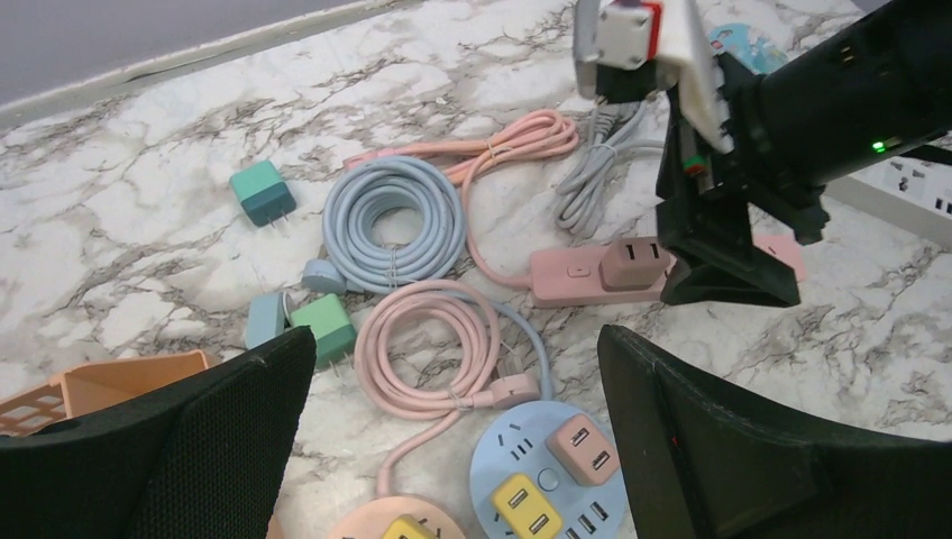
If the teal plug at (x=259, y=188) were mistakenly moved to exactly where the round blue socket at (x=513, y=451) is, would it shift to the right or left? -> Right.
With the camera turned upside down around its lens axis, which side of the teal plug at (x=259, y=188) would the pink power strip at (x=566, y=275) be on, right or left? -> Left.
